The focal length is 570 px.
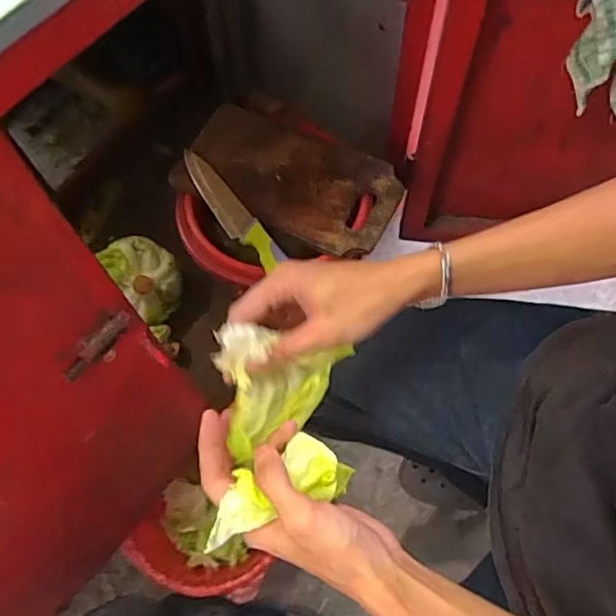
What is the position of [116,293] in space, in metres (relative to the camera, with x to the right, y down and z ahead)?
(-0.149, -0.011, 0.446)

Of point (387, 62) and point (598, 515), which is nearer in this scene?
point (598, 515)

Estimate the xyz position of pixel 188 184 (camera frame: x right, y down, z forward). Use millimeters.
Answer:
(-156, -162, 750)

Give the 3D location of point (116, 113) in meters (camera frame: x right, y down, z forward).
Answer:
(-0.335, -0.340, 0.999)

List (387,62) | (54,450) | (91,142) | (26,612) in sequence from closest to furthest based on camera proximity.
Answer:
(54,450)
(26,612)
(387,62)
(91,142)

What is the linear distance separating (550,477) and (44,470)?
0.43 metres

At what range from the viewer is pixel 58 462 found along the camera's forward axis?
0.53m

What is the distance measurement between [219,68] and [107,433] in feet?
2.40

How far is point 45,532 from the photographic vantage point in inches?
23.21

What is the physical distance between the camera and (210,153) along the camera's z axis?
2.464 ft

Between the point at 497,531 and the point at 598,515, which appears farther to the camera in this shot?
the point at 497,531

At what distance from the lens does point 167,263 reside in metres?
0.87

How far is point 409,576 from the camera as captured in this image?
0.36 m

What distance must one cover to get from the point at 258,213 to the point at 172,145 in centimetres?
45.9

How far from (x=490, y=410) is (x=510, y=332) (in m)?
0.08

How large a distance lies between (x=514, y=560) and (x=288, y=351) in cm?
28.6

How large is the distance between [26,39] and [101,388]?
1.056ft

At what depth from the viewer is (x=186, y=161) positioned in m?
0.76

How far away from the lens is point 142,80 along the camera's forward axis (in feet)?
3.26

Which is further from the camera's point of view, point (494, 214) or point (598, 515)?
point (494, 214)

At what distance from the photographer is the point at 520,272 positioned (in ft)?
1.42

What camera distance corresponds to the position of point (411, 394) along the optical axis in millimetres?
588

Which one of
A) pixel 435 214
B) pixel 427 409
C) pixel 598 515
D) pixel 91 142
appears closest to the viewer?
pixel 598 515
